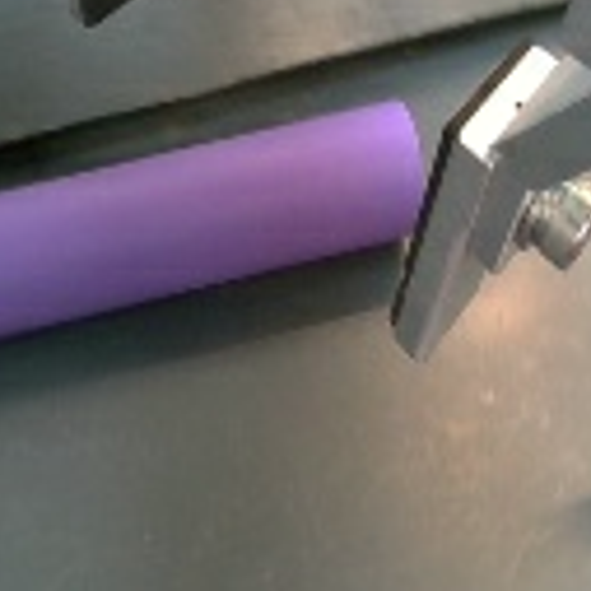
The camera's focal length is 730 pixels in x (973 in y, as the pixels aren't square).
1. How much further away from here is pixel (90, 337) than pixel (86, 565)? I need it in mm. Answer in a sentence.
Behind pixel (86, 565), at a greater camera distance, sits pixel (90, 337), by 33 mm.
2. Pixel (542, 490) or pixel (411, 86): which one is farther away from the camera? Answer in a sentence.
Between pixel (542, 490) and pixel (411, 86), the object deeper in the scene is pixel (411, 86).
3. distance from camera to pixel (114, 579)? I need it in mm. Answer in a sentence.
Pixel (114, 579) sits 183 mm from the camera.
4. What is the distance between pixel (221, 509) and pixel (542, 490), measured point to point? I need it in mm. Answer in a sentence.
The 3D distance between pixel (221, 509) and pixel (542, 490) comes to 85 mm.
